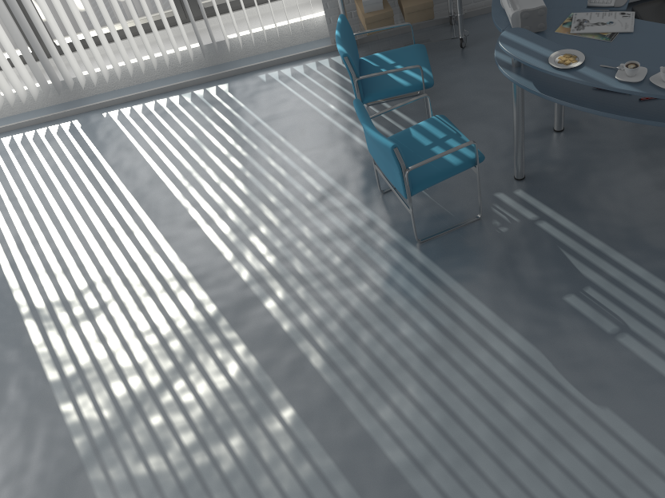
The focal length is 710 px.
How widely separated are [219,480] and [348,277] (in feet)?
4.16

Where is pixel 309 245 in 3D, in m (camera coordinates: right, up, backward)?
(-0.13, 0.02, -4.08)

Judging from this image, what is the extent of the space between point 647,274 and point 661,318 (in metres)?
0.27

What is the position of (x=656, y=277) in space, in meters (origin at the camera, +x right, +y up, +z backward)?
(1.57, -0.14, -3.45)

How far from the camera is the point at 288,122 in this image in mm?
4978

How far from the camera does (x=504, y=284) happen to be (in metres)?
3.61

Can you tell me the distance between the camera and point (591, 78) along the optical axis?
124 inches

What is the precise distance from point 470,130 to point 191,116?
2.10 m

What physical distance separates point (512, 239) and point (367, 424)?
1.31 meters

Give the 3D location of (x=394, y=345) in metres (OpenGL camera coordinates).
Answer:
(0.30, -0.47, -3.48)

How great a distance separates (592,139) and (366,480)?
2.47 m

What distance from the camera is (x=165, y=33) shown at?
19.1ft

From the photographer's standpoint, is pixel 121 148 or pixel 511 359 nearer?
pixel 511 359

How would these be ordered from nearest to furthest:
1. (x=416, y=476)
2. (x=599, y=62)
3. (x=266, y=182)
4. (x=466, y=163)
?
(x=416, y=476), (x=599, y=62), (x=466, y=163), (x=266, y=182)

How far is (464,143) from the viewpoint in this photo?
11.8 feet

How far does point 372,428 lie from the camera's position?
319 centimetres

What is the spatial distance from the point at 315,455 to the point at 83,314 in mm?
1724

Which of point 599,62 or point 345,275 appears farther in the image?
point 345,275

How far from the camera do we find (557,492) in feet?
9.29

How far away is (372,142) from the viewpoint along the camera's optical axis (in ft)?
12.3

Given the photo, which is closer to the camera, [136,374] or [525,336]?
[525,336]

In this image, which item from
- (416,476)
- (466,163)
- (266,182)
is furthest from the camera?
(266,182)

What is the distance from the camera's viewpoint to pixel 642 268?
11.5 ft
